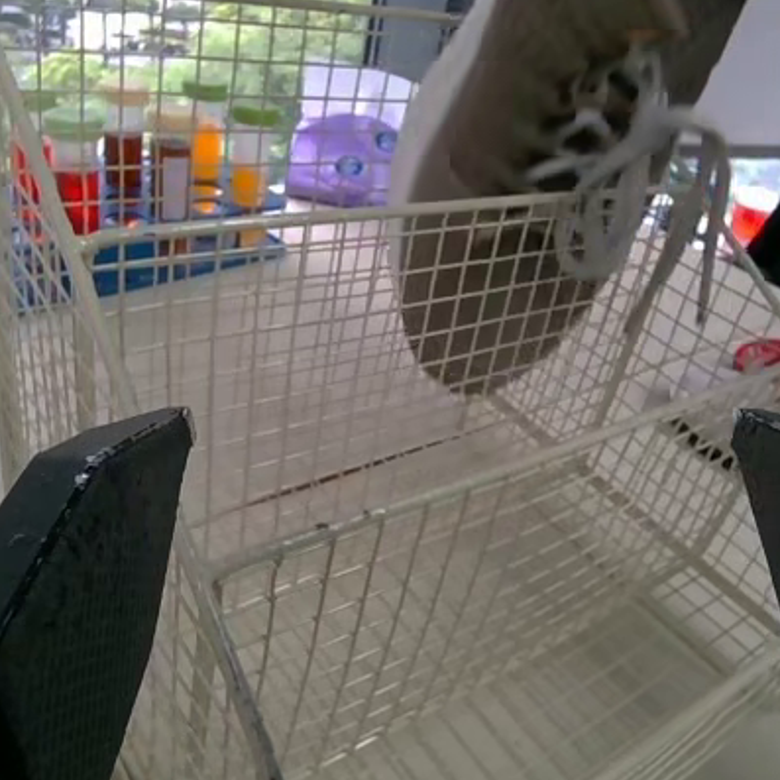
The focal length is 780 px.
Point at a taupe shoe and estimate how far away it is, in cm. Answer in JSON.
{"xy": [590, 26], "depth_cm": 23.0}
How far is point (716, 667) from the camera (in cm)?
32.5
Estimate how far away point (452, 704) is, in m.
0.290
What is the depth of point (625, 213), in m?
0.267
